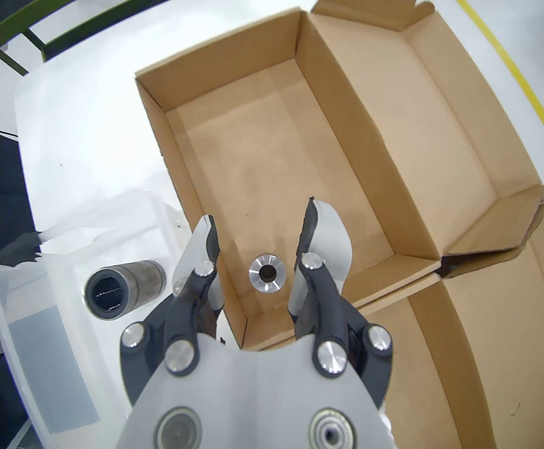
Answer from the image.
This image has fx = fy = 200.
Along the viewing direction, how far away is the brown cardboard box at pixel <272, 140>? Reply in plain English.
The range from the camera to the brown cardboard box at pixel <272, 140> is 0.268 meters.

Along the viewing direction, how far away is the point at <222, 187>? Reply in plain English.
The range from the camera to the point at <222, 187> is 0.263 meters.

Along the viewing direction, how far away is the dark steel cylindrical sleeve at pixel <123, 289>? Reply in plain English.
The range from the camera to the dark steel cylindrical sleeve at pixel <123, 289> is 0.188 meters.

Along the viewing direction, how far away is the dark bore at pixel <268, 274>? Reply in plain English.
The range from the camera to the dark bore at pixel <268, 274> is 0.207 meters.

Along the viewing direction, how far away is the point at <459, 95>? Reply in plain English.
The range from the camera to the point at <459, 95> is 0.275 meters.

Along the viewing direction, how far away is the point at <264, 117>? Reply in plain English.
The range from the camera to the point at <264, 117> is 0.272 meters.

